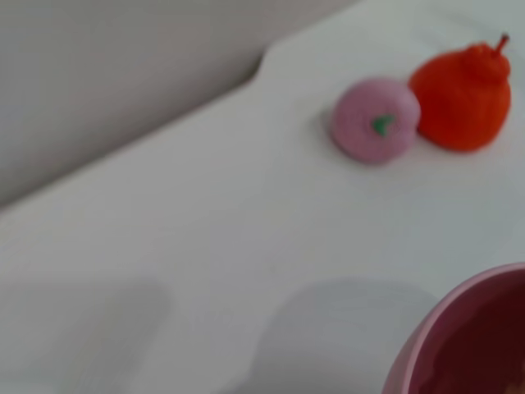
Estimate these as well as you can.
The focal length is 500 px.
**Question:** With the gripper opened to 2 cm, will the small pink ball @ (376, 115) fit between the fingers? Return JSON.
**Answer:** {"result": false}

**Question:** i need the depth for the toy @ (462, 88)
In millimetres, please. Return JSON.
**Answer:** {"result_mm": 383}

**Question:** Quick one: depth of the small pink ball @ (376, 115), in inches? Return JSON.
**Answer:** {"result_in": 14.2}

